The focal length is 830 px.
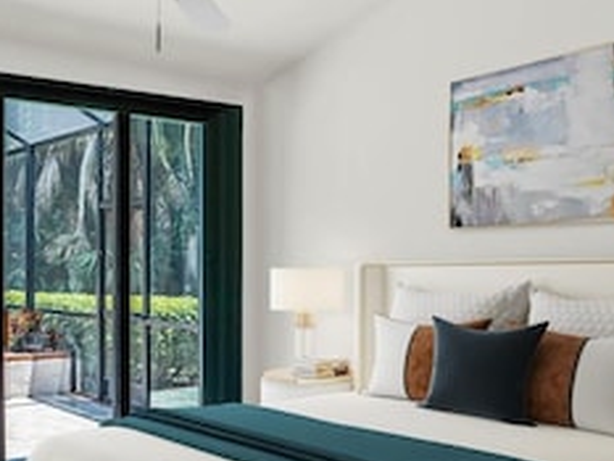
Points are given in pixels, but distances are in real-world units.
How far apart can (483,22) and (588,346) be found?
6.21 ft

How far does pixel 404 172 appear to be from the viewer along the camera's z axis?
15.2ft

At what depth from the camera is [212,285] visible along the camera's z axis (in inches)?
215

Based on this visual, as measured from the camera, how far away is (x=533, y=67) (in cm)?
396

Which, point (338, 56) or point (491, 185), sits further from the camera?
point (338, 56)

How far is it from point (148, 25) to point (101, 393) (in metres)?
2.22

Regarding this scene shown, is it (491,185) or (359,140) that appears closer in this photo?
(491,185)

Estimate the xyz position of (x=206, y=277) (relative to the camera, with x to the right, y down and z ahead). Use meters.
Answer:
(-0.66, 0.32, 5.48)

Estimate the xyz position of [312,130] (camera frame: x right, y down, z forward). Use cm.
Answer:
(3, -63, 524)

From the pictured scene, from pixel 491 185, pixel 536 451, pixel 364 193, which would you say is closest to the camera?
pixel 536 451

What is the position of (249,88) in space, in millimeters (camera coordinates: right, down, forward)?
(-391, -955, 5625)

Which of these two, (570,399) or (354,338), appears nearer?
(570,399)

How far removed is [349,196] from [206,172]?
1.08 meters

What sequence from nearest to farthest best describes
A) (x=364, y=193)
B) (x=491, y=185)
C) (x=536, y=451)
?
1. (x=536, y=451)
2. (x=491, y=185)
3. (x=364, y=193)

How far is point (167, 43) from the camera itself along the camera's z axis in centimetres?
491

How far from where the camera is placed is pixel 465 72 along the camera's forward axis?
4300mm

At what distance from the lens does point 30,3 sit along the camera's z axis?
4263mm

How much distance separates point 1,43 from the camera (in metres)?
4.50

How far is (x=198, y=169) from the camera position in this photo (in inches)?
218

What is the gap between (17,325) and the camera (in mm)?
4628

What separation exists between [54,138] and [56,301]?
3.13 ft

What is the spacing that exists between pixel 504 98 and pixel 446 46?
20.5 inches

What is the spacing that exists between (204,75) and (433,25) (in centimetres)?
161
